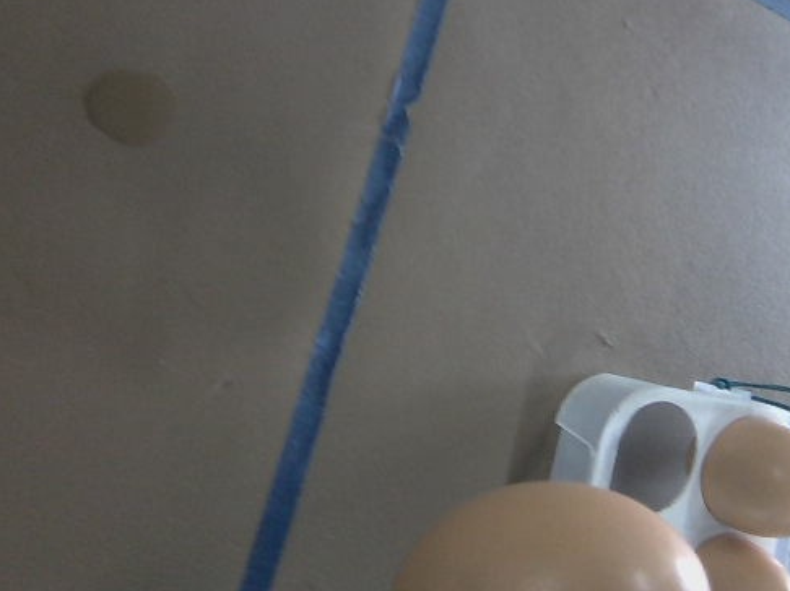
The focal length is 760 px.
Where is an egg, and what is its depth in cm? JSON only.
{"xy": [543, 549], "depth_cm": 13.9}
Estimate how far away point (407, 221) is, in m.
0.26
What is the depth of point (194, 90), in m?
0.23
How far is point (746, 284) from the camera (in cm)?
33.8
